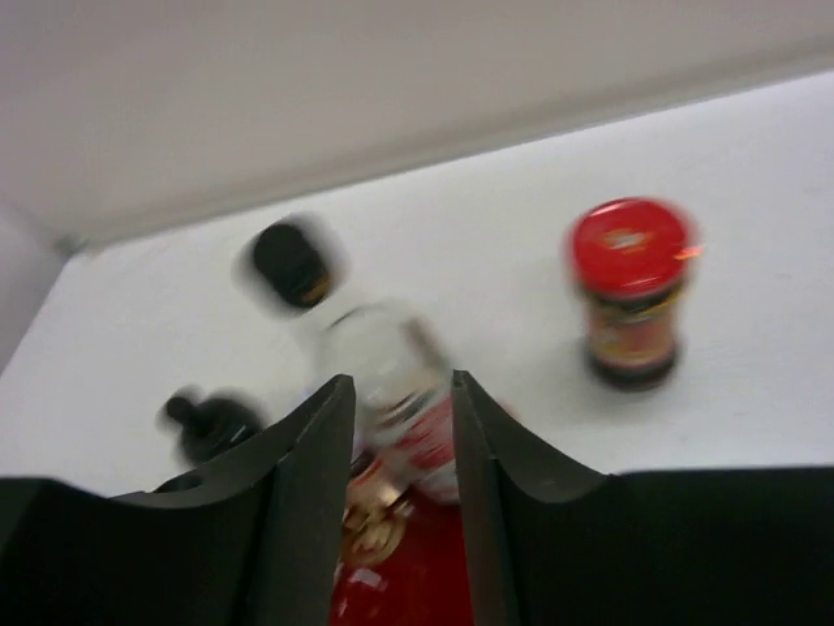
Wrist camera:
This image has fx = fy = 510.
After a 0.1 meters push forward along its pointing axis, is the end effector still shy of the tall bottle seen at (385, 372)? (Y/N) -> N.
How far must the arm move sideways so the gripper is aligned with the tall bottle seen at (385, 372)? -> 0.011 meters left.
